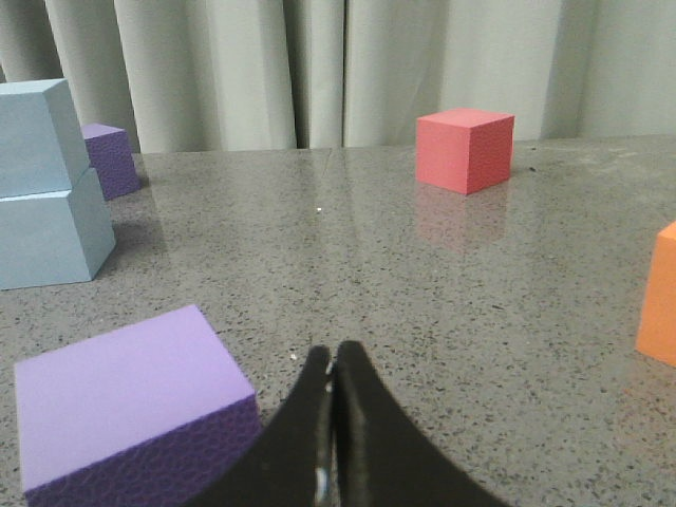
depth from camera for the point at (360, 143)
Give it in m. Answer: About 0.626 m.
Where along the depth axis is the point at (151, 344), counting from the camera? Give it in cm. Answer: About 17.8 cm.
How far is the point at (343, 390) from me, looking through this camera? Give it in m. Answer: About 0.094 m.
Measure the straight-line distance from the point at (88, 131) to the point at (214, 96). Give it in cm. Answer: About 18.0 cm.
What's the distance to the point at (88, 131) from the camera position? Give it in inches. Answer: About 19.7 in.
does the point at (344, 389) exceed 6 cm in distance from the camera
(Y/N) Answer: Y.
